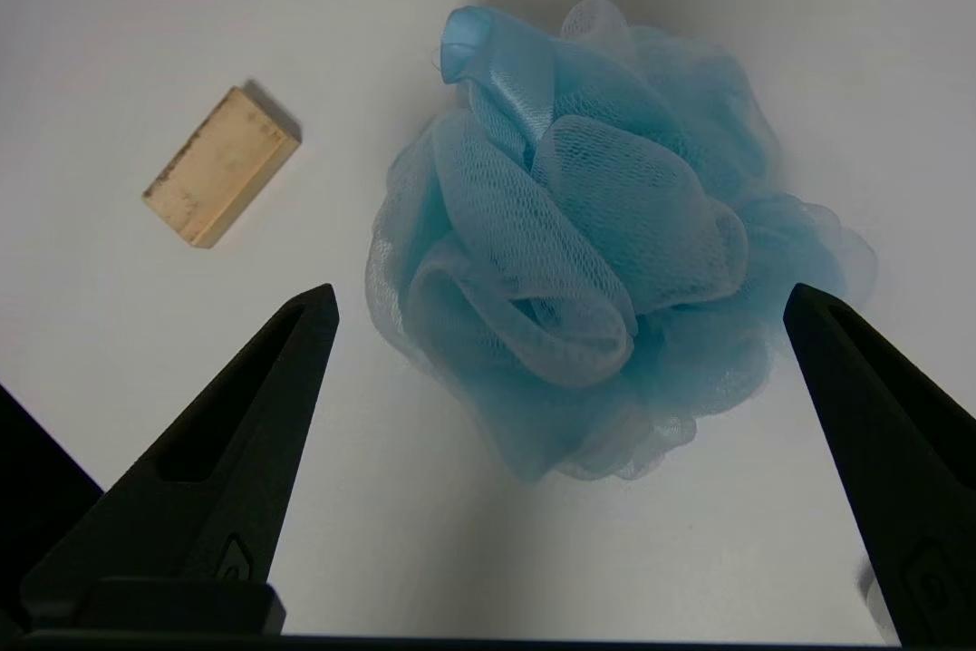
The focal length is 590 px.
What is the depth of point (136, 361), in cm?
26.0
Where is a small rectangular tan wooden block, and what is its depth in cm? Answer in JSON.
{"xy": [219, 166], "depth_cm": 23.6}
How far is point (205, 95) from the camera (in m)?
0.25
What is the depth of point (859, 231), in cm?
24.6
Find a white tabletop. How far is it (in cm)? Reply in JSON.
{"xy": [61, 108], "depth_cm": 25.1}
